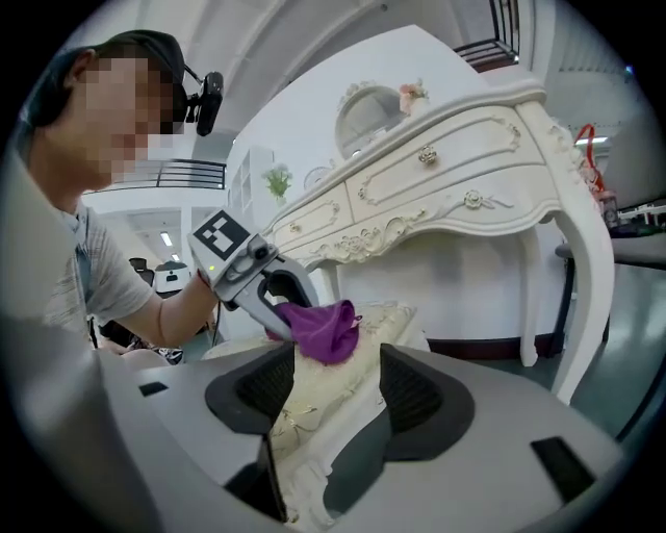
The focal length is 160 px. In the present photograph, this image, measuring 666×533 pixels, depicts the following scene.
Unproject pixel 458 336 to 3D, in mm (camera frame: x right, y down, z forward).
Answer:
(536, 306, 549)

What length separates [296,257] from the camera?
0.51 metres

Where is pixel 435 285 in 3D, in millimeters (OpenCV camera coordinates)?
(432, 82, 610)

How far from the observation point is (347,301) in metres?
0.17

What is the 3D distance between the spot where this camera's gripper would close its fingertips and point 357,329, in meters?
0.08

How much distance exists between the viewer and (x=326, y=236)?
1.421ft

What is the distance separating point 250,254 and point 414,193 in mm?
296

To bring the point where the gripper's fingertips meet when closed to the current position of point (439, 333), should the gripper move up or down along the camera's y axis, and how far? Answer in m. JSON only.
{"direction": "down", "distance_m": 0.250}

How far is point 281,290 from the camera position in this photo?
239mm

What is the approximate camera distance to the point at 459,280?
0.54 meters

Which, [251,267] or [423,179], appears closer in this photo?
[251,267]

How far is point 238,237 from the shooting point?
6.96 inches

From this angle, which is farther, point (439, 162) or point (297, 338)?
point (439, 162)

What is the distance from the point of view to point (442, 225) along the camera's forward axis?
0.23m

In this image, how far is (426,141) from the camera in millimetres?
221

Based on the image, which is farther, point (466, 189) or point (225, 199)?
point (225, 199)

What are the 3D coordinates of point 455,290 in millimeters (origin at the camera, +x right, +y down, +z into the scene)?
(497, 101, 557)

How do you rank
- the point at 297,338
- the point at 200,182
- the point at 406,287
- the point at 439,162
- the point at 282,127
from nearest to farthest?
1. the point at 297,338
2. the point at 439,162
3. the point at 406,287
4. the point at 282,127
5. the point at 200,182

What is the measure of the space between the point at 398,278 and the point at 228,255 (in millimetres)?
708

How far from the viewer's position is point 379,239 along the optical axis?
32.6 centimetres

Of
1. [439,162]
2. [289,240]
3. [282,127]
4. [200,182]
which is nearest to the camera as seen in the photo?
[439,162]

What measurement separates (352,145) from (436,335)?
110.4 centimetres

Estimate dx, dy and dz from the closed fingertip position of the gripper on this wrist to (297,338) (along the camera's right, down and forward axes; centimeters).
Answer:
(-3.6, 2.7, 5.6)

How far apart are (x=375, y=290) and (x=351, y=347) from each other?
69.0 cm

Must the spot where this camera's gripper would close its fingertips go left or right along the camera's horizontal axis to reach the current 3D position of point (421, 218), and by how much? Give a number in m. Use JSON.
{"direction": "right", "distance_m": 0.162}

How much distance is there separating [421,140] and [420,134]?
1.2cm

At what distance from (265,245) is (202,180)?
14.011 ft
